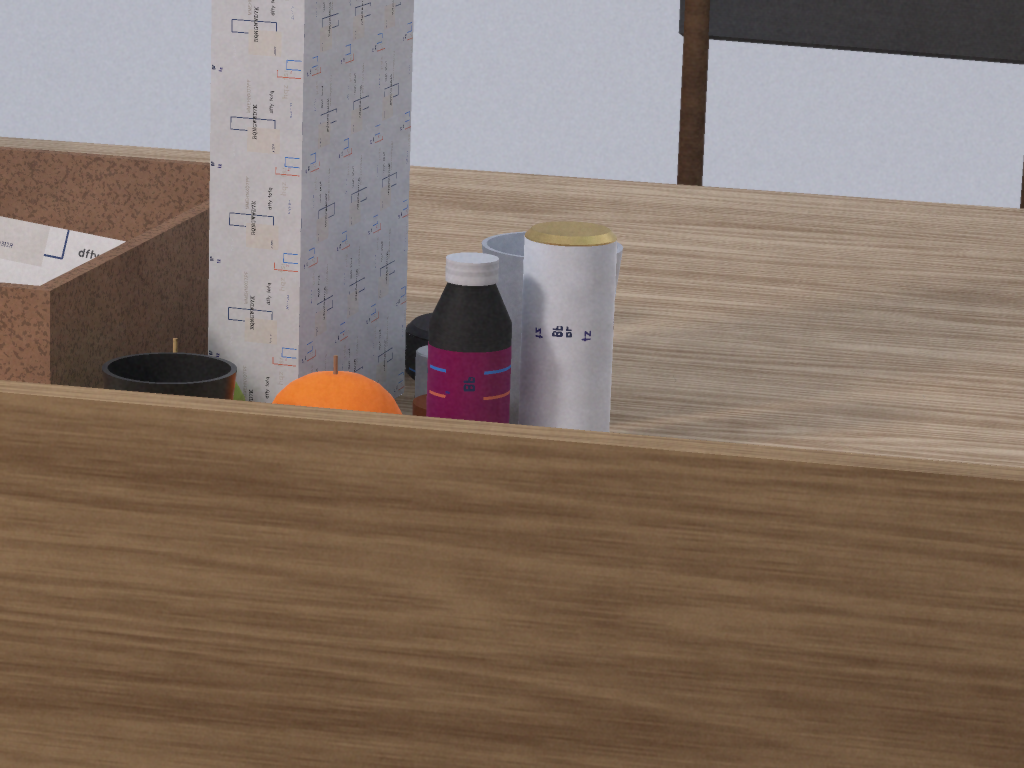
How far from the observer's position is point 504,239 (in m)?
1.97

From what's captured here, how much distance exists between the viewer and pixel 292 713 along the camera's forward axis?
4.491ft

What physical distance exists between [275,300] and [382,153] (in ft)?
0.50

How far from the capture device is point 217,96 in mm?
1804

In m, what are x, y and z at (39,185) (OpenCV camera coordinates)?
(-0.310, -0.130, 2.127)

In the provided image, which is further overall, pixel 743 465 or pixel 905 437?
pixel 905 437

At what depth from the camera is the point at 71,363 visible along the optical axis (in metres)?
1.75

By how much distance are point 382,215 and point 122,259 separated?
0.19 metres

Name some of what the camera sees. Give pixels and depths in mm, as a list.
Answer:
- bottle (470, 344): 1814 mm

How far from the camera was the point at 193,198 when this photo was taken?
210.2cm

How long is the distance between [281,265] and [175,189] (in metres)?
0.31

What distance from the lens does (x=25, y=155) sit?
6.970 ft

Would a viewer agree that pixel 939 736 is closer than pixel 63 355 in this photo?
Yes

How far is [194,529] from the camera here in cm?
135.9

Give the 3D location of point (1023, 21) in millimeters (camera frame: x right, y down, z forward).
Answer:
(536, -380, 3390)

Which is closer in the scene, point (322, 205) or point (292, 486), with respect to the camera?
point (292, 486)

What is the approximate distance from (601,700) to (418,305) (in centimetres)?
94.9

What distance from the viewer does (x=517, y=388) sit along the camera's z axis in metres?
1.94
